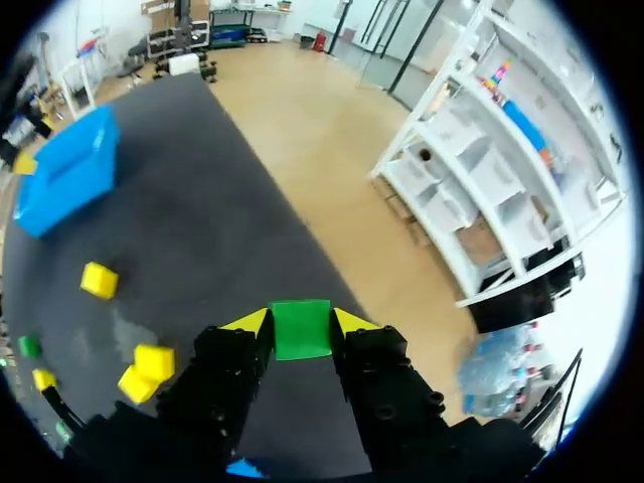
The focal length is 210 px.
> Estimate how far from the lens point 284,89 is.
169.4 cm
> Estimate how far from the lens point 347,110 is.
174.7 cm
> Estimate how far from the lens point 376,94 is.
214.3 cm
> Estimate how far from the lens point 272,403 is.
16.5 cm
